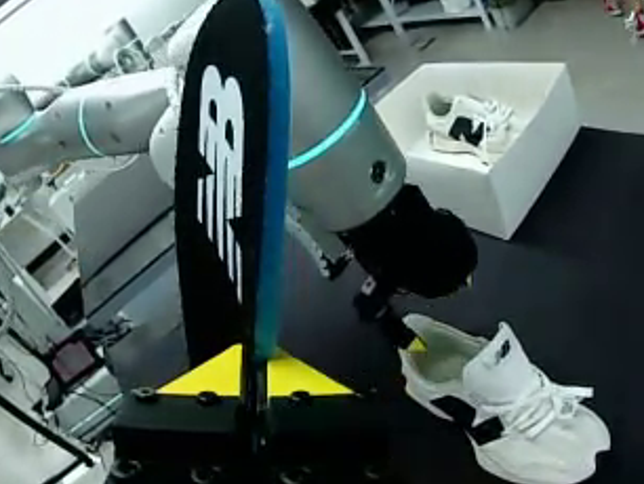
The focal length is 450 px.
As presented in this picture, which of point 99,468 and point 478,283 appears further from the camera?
point 99,468

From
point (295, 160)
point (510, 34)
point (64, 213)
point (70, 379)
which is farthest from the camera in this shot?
point (64, 213)

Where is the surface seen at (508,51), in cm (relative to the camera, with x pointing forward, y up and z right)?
(272.5, 128.0, 136.3)

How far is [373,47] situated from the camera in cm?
413.8

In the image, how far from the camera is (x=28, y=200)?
373.6 centimetres

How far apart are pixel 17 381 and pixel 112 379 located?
1.787 m

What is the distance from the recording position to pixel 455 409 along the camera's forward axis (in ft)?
1.483

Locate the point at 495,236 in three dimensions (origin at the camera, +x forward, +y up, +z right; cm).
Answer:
(68.1, 0.2, 28.3)

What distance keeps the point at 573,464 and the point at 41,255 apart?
4765 millimetres

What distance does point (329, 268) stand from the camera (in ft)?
1.245

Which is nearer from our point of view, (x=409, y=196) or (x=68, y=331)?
(x=409, y=196)

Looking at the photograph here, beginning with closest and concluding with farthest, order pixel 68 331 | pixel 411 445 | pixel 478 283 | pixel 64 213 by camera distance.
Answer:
pixel 411 445 < pixel 478 283 < pixel 68 331 < pixel 64 213

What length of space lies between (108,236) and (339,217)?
1.509m

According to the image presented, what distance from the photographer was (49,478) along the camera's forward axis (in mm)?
1675

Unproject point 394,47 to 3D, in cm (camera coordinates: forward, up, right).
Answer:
(384.8, 180.1, 73.0)

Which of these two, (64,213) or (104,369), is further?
(64,213)

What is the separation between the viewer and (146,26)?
4.033 meters

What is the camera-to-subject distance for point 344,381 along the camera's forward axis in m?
0.632

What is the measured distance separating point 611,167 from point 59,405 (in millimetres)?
2151

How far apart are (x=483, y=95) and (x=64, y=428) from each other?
2.098 metres

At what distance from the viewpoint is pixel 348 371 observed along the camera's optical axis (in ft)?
2.104

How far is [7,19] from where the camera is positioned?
10.772 feet

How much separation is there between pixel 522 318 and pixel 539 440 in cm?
21.6
